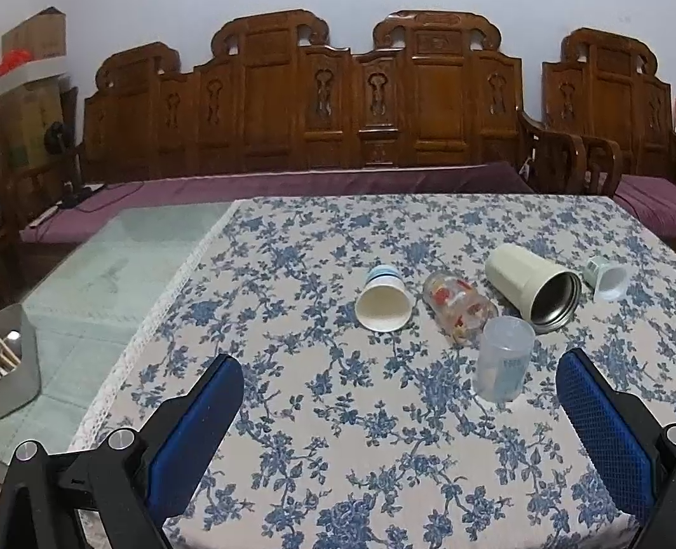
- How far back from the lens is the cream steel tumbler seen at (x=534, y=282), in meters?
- About 0.44 metres.
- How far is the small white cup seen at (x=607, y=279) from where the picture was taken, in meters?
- About 0.49 metres.
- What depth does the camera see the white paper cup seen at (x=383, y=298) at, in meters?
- About 0.49 metres.
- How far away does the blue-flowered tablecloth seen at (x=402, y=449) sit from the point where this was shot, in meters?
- About 0.35 metres.
